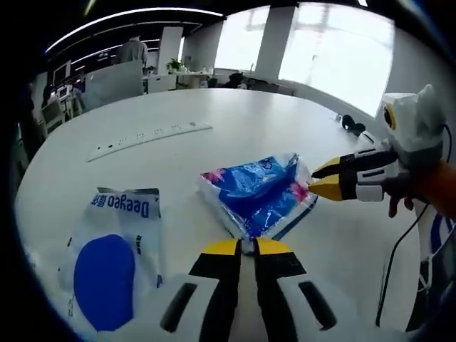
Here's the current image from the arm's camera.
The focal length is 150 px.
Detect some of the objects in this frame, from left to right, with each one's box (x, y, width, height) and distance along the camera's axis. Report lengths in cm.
1. white power strip: [86, 122, 126, 40]; 23.1 cm
2. green potted plant: [167, 58, 16, 15]; 228.8 cm

